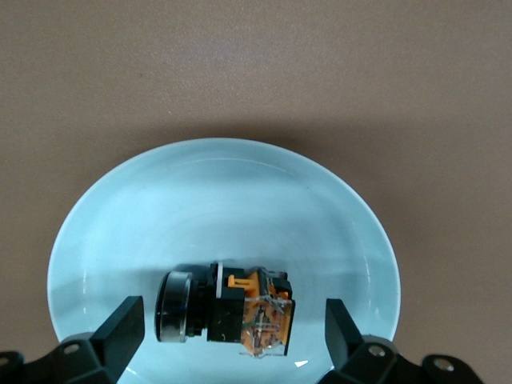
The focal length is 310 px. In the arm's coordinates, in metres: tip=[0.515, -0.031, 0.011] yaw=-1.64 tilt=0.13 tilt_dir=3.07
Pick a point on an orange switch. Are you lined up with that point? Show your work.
Orange switch: pixel (228, 307)
Going straight down, the gripper lands at: (237, 305)
Offset right in the picture ≈ -0.004 m
Offset up in the picture ≈ 0.007 m
Picture right, in the arm's axes = (cos(yaw), sin(yaw)) = (cos(-1.64), sin(-1.64)) = (-0.069, -0.998)
Picture up, in the arm's axes = (-sin(yaw), cos(yaw)) = (0.998, -0.069)
Move = offset right × picture right + offset up × picture up = -0.004 × (-0.069, -0.998) + 0.007 × (0.998, -0.069) = (0.007, 0.004) m
Goal = tip + move = (0.515, -0.031) + (0.007, 0.004) = (0.522, -0.027) m
Distance to move = √(0.007² + 0.004²) = 0.008 m
Lined up (within 0.02 m)? 0.008 < 0.02, so yes
